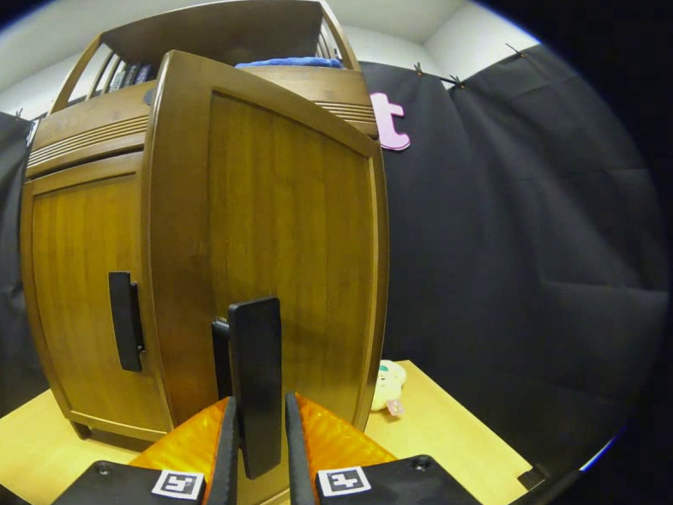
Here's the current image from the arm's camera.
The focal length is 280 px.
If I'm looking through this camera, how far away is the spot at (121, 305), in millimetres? Around 241 millimetres.
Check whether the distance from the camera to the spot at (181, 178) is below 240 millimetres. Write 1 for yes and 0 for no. 1
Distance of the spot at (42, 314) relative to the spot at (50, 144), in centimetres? Around 33.0 centimetres.
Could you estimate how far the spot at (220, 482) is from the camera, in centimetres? Around 5.2 centimetres.
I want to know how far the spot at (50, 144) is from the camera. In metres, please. Around 0.221 metres.
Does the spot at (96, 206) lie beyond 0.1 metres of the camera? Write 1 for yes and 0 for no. 1
